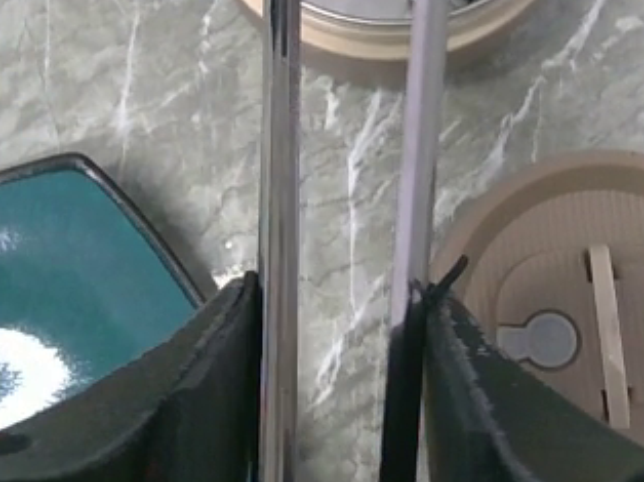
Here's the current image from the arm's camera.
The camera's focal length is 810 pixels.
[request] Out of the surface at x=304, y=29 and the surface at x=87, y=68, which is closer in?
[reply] the surface at x=304, y=29
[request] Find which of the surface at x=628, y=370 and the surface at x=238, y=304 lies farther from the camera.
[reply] the surface at x=628, y=370
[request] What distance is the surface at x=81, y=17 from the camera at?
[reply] 277 millimetres
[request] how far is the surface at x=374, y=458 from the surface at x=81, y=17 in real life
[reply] 178 millimetres
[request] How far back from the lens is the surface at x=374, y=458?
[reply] 259 millimetres
